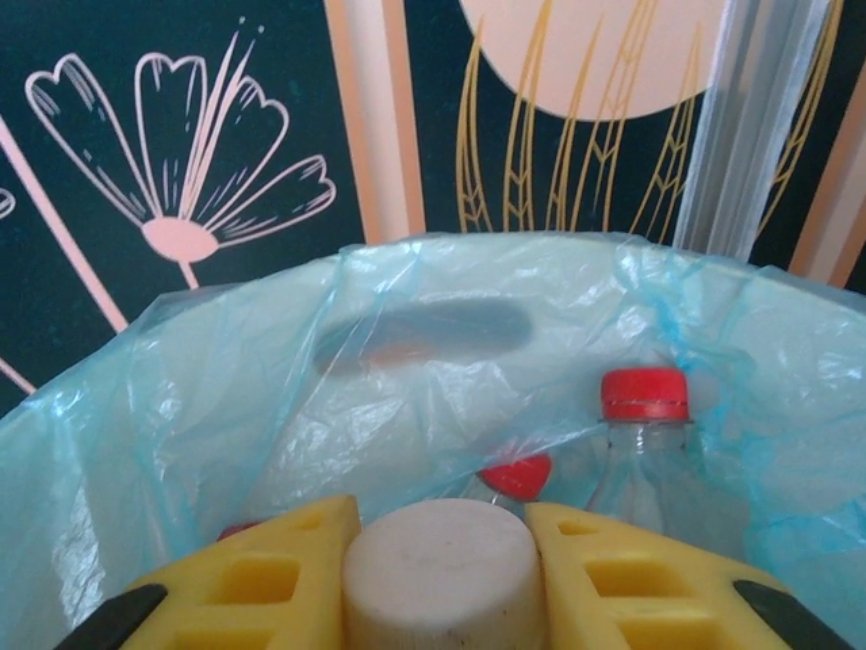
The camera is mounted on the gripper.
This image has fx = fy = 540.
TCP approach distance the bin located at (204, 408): 6.2 centimetres
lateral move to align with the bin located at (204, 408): 6.9 centimetres to the left
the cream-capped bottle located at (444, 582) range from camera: 6.9 centimetres
